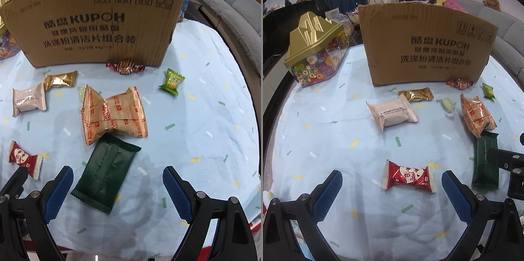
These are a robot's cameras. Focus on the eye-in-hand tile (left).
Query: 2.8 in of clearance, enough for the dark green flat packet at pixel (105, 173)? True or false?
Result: true
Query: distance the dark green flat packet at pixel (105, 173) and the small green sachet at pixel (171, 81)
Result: 6.1 in
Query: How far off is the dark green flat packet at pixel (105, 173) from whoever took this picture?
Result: 5.8 in
